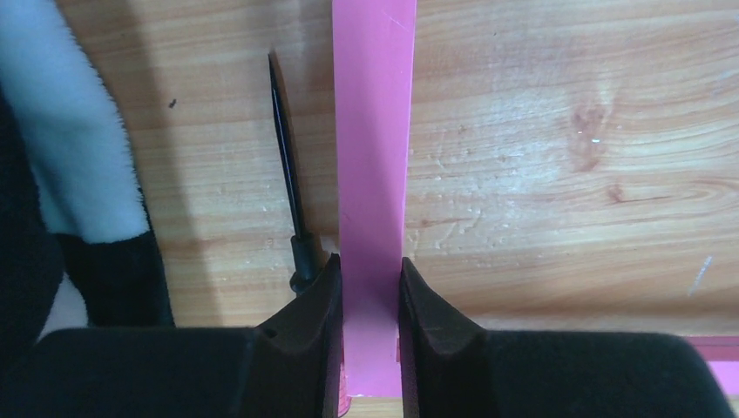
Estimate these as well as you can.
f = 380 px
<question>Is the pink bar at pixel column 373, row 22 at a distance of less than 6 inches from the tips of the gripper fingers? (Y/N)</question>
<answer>Y</answer>
